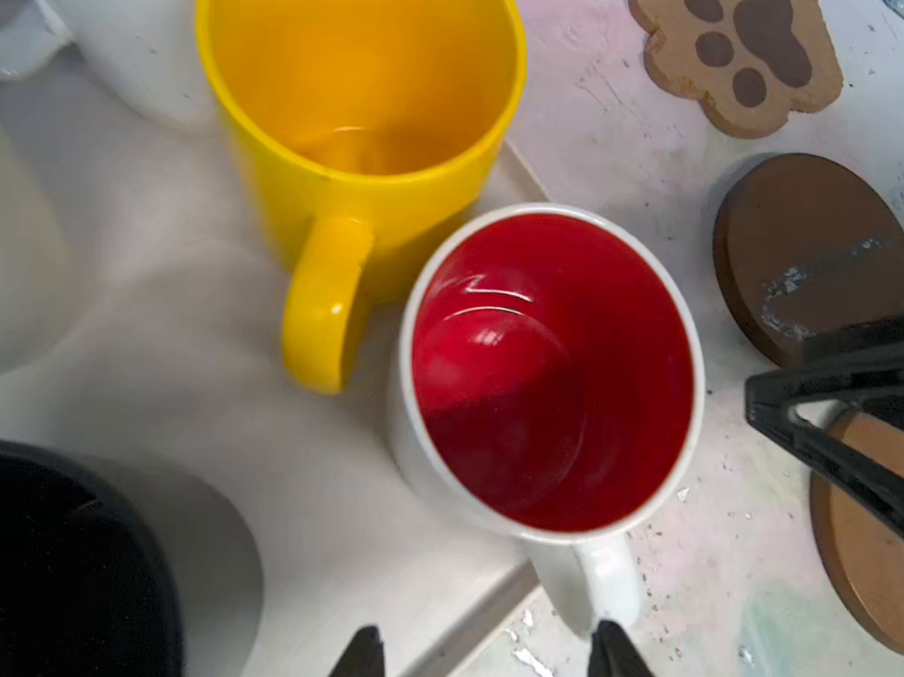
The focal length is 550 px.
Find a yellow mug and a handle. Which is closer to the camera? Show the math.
Yellow mug: pixel (359, 22), depth ≈ 18.0 cm
Handle: pixel (326, 314), depth ≈ 13.3 cm
Comparison: 13.3 < 18.0
Answer: handle
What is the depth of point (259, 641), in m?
0.184
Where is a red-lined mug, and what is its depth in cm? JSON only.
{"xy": [545, 379], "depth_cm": 20.6}
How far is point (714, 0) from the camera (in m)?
0.302
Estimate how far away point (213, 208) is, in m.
0.214
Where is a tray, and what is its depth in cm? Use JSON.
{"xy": [161, 379], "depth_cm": 19.6}
